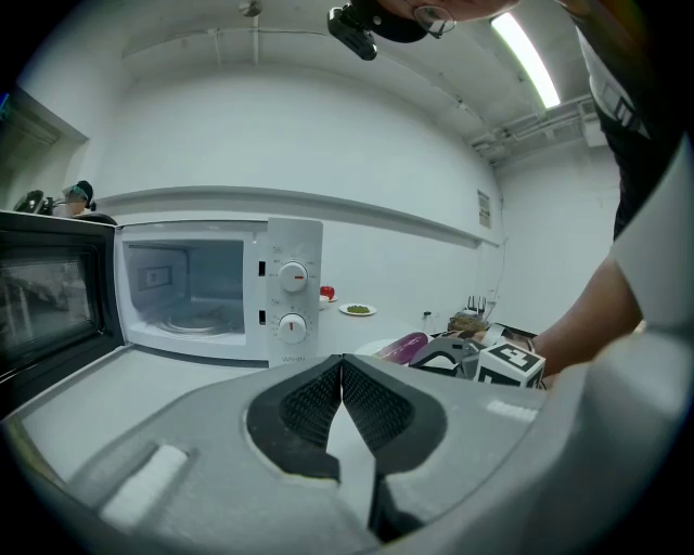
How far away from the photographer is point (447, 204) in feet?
5.512

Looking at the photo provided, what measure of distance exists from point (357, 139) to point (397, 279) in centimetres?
144.3

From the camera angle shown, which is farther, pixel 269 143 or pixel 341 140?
pixel 341 140

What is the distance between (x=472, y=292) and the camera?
2.158 m

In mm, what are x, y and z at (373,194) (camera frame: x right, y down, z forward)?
(264, -721, 1365)

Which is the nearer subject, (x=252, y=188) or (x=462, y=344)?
(x=462, y=344)

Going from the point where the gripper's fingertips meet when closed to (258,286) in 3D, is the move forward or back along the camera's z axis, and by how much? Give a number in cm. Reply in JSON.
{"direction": "forward", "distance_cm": 13.5}

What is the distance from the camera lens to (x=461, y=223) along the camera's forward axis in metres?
1.785

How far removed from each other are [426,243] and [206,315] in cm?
200.1

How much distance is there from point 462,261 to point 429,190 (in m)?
1.127

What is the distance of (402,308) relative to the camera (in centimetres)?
173.0

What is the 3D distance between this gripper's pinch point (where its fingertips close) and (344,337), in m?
0.335

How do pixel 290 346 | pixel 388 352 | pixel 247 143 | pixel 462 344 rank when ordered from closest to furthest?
pixel 462 344, pixel 290 346, pixel 388 352, pixel 247 143

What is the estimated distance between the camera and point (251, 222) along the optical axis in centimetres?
23.4

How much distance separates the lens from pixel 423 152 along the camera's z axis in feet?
5.040

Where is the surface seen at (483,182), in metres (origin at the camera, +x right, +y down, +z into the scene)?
(2.255, -1.506, 1.981)

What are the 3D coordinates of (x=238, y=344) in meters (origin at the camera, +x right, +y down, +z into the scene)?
(-0.186, 0.122, 0.248)

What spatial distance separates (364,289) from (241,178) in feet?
4.687

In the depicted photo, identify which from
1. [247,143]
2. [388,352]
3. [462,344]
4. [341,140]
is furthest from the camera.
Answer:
[341,140]

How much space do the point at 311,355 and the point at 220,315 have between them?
0.920 feet

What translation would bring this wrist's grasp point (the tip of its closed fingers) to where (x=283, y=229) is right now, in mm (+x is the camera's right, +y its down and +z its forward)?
(-93, -118, 108)

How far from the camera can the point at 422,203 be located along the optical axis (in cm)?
154.9

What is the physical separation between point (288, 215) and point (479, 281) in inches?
109.69

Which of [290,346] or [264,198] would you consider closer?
[290,346]

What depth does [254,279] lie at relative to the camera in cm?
24.4

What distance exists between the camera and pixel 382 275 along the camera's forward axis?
161.3cm

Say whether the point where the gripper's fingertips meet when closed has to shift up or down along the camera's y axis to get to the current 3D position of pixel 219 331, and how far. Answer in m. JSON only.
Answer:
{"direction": "down", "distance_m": 0.059}
